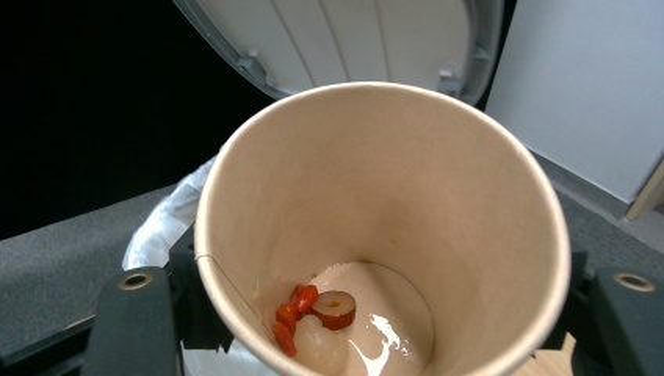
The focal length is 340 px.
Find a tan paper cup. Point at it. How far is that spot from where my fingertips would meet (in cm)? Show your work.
Where the fingertips would meet: pixel (357, 207), depth ≈ 11.2 cm
Tan paper cup: pixel (371, 174), depth ≈ 12.8 cm
Ahead = object depth − fingertip depth = 12.8 − 11.2 = 1.6 cm
Right of the fingertips ≈ 0.7 cm
Down from the fingertips ≈ -1.1 cm
Distance = √(ahead² + right² + down²) = √(1.6² + 0.7² + (-1.1)²) = 2.1 cm
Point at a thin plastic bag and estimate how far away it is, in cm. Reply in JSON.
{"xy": [171, 216], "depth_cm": 23.3}
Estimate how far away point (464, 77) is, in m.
0.197
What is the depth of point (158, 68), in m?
1.056
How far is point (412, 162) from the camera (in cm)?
11.4
